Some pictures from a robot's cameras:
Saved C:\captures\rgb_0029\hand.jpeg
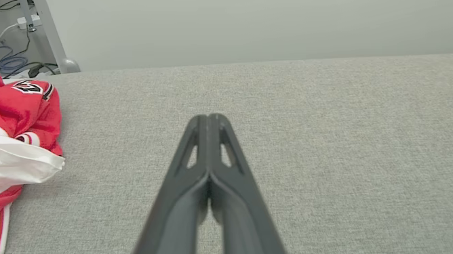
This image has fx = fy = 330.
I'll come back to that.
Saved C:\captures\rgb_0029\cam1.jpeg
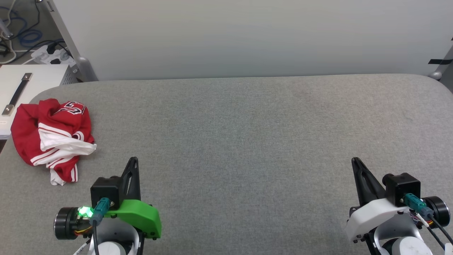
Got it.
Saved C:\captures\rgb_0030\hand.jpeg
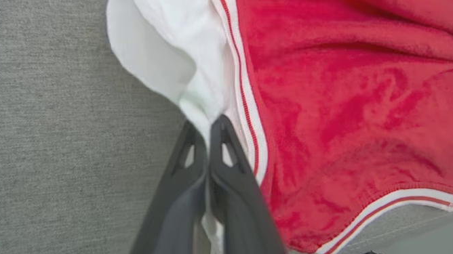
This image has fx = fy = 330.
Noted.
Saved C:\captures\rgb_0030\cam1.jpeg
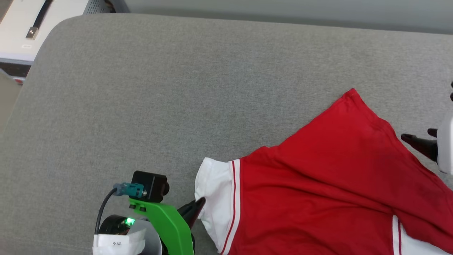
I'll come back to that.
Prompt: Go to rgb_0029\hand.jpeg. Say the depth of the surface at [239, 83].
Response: around 41.1 centimetres

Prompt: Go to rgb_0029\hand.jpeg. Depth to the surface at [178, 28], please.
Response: around 66.7 centimetres

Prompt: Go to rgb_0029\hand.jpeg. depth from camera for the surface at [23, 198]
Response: around 28.2 centimetres

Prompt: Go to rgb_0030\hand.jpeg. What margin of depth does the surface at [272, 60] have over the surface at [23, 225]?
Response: around 4.7 centimetres

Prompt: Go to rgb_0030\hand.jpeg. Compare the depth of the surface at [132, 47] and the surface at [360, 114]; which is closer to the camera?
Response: the surface at [132, 47]

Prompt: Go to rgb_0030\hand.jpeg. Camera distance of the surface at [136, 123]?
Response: around 17.4 centimetres

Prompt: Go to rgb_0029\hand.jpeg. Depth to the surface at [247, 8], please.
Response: around 63.2 centimetres

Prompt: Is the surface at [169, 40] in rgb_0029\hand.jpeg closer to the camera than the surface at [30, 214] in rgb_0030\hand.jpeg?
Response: no

